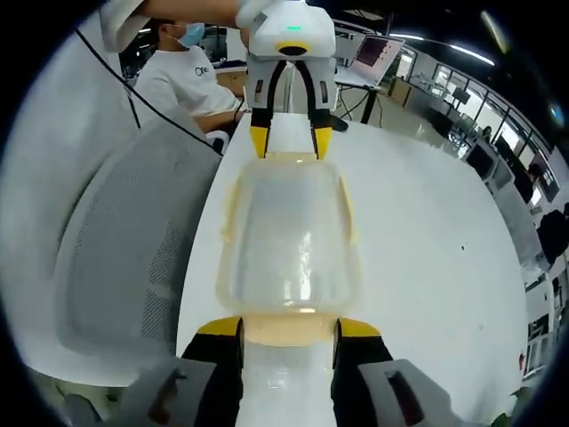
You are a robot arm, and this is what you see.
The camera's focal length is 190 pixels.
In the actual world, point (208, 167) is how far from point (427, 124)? Best guess: 497.1cm.
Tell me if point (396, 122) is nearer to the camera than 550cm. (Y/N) Y
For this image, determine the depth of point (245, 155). Close to 40.7cm.
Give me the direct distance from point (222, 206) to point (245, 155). 15.7cm or so.
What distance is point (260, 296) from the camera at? It's roughly 18.7cm from the lens.
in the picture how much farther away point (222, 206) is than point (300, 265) Just about 11.9cm.
